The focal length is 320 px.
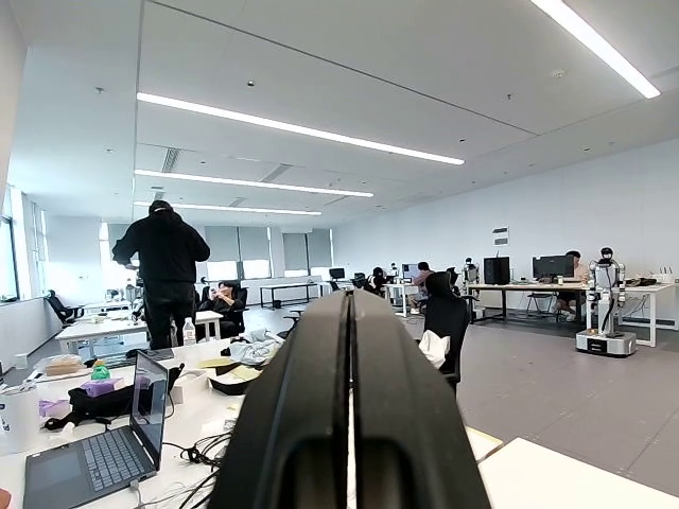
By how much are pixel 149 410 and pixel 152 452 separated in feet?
0.344

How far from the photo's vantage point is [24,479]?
2.398 ft

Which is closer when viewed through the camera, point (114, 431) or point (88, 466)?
point (88, 466)

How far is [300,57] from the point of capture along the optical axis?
2332 millimetres

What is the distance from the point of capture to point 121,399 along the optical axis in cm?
105.3

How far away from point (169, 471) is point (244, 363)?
764 millimetres

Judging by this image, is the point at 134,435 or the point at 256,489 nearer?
the point at 256,489

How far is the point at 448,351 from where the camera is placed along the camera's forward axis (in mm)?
1668

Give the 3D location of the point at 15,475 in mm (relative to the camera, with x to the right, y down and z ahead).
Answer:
(-798, 475, 747)

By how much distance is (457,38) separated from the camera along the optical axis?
2.211 meters

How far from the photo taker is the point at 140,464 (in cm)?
77.6

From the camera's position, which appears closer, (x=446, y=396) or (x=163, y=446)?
(x=446, y=396)

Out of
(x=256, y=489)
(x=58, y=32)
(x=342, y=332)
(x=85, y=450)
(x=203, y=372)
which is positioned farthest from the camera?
(x=58, y=32)

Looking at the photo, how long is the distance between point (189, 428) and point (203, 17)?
230.4 centimetres

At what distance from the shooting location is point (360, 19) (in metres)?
2.010

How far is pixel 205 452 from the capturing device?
0.814m

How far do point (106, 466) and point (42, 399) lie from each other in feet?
1.774

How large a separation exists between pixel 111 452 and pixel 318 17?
240.8cm

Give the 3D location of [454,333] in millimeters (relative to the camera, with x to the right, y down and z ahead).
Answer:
(576, 294, 1706)

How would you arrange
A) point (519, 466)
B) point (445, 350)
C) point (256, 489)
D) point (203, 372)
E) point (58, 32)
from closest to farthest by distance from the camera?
1. point (256, 489)
2. point (519, 466)
3. point (203, 372)
4. point (445, 350)
5. point (58, 32)

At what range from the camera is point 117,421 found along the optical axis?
1.019 m

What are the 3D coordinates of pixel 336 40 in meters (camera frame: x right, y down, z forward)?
(-0.065, -1.608, 2.178)

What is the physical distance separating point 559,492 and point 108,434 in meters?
1.139
